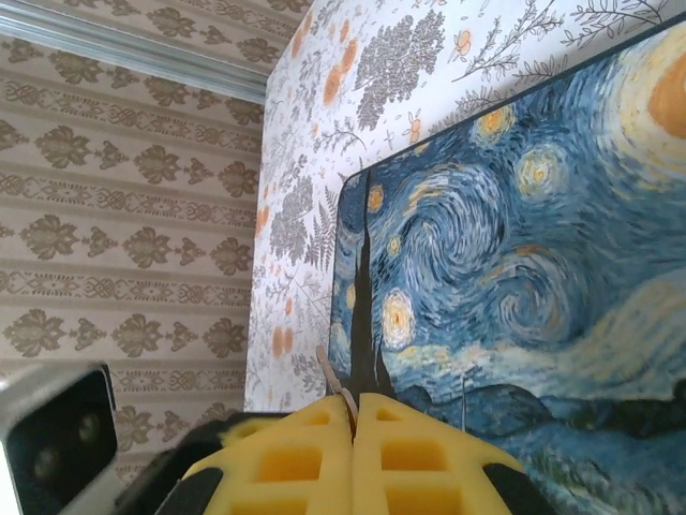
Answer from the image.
| real distance point column 181, row 214 to point column 591, row 77 | 704 millimetres |
| point column 417, row 121 depth (from camera) | 295 millimetres |
| camera depth of point column 168, row 311 | 687 millimetres |
| sensor-to-point column 429, row 295 distance | 145 millimetres |
| direct distance point column 486, row 250–point column 417, row 121 | 196 millimetres |
| more distant of point column 591, row 77 / point column 181, row 214 | Point column 181, row 214 |
| point column 547, row 207 camera depth | 106 millimetres |
